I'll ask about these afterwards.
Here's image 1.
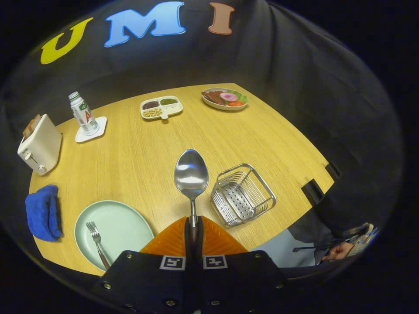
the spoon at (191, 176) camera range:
6 inches
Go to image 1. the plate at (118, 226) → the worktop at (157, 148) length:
10 inches
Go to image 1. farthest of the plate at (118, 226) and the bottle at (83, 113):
the bottle
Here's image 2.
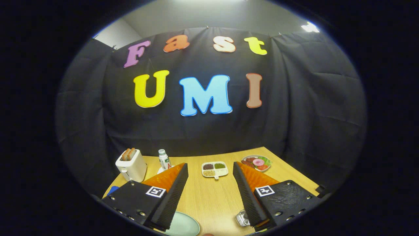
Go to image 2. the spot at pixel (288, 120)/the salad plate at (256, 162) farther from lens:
the spot at pixel (288, 120)
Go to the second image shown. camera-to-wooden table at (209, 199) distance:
13 inches
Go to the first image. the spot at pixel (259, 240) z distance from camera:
9 inches
